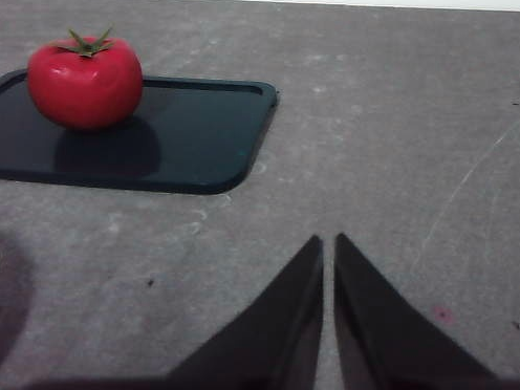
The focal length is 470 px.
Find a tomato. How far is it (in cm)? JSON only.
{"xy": [85, 81], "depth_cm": 35.0}
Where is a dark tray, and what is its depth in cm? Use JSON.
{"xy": [193, 135], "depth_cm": 38.5}
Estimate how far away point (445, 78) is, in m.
0.493
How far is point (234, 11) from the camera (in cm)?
66.5
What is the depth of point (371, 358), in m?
0.074
